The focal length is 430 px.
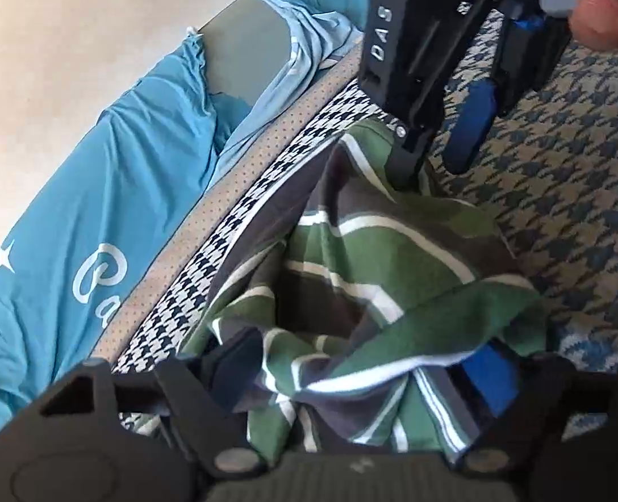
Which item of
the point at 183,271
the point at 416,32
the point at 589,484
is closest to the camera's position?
the point at 589,484

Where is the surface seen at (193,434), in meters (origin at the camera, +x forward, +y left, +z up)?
(0.068, 0.021, -0.032)

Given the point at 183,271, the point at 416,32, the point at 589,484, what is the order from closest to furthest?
the point at 589,484, the point at 416,32, the point at 183,271

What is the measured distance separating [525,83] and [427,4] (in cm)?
9.5

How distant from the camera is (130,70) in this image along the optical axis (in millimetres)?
495

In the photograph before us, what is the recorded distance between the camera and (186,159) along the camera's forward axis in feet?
1.50

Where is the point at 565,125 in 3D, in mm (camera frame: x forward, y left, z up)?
(226, -162, 80)

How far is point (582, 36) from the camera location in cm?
10.8

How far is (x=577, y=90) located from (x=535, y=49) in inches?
4.17

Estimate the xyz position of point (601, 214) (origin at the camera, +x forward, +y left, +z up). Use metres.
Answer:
(0.174, -0.144, 0.017)

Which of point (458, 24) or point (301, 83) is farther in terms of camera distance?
point (301, 83)

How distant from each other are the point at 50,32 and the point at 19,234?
26.3 cm

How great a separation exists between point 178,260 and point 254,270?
219mm

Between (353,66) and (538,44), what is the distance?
13.33 inches

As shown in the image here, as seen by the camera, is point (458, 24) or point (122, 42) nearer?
point (458, 24)

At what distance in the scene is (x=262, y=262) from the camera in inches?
9.64

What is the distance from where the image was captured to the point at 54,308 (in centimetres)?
41.8

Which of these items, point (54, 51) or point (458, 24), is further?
point (54, 51)

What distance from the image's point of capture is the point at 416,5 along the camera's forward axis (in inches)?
4.68

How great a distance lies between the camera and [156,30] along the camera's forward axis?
19.49 inches

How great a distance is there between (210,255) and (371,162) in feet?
0.76

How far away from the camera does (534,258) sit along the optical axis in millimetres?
191

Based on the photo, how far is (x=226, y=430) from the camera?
0.228 feet
